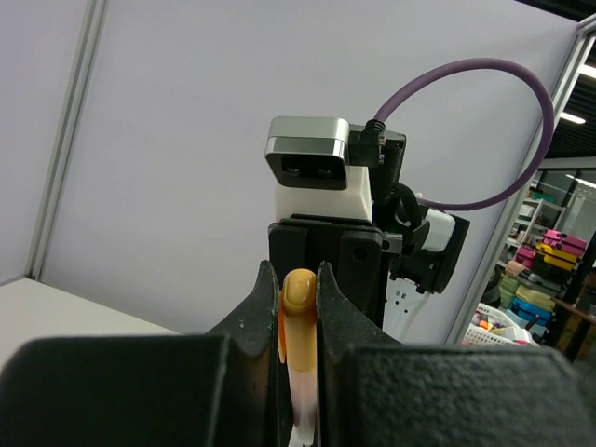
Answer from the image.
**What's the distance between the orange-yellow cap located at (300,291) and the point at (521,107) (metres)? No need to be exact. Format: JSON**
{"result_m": 0.87}

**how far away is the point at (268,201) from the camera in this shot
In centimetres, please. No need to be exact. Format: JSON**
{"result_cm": 86}

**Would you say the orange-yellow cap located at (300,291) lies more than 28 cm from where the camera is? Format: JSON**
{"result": false}

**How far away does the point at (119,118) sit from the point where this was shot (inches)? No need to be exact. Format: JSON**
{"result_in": 33}

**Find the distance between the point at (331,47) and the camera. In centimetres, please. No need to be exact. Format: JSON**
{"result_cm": 80}

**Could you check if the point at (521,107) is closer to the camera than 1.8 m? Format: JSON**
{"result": true}

